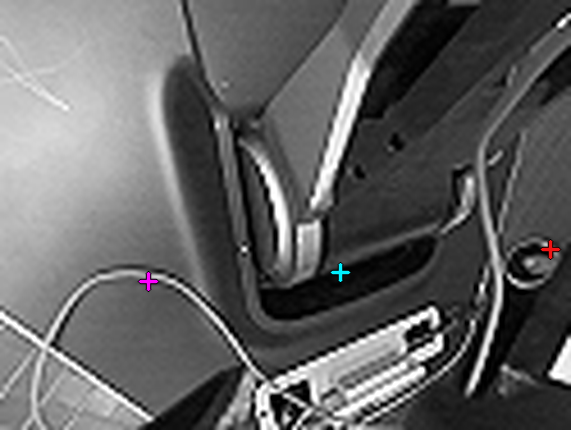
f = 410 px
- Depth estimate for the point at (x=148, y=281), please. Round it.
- 12 inches
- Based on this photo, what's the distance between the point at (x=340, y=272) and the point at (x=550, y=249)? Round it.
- 32 inches
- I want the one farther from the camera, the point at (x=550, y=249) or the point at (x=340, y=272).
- The point at (x=550, y=249)
